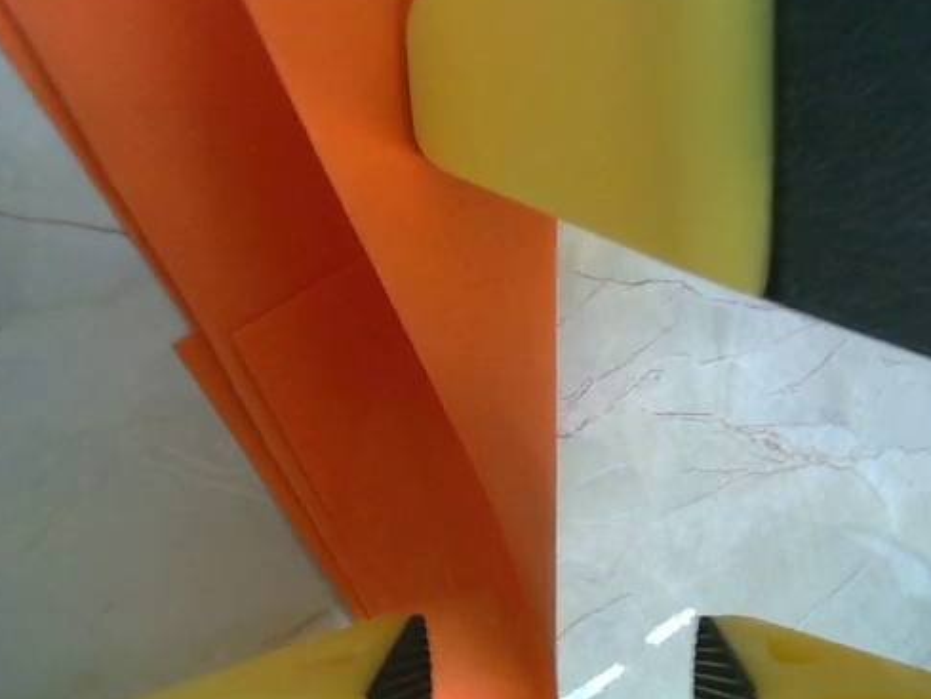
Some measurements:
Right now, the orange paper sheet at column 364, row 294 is 5 centimeters from the gripper tips.
